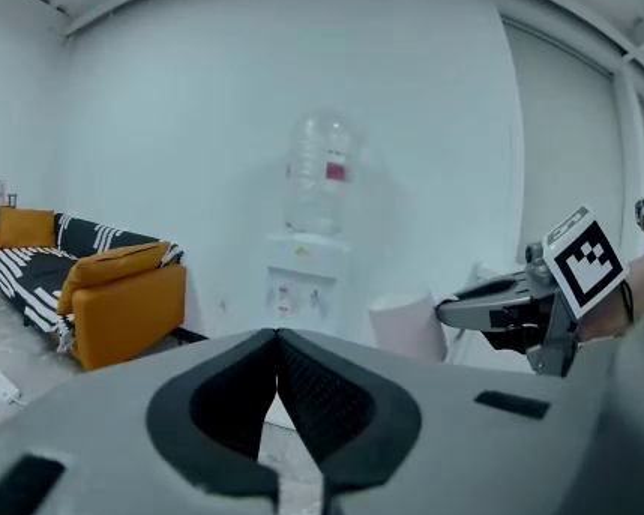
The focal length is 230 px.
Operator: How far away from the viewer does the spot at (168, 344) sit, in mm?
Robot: 1211 millimeters
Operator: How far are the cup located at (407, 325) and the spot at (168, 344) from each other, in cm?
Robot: 149.4 centimeters
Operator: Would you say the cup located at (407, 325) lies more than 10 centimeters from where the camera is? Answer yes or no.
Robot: yes
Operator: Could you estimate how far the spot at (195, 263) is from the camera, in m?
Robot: 1.180 meters
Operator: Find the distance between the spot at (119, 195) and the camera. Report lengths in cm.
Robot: 113.2 centimeters
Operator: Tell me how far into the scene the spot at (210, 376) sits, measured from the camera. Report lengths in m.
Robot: 0.068 meters
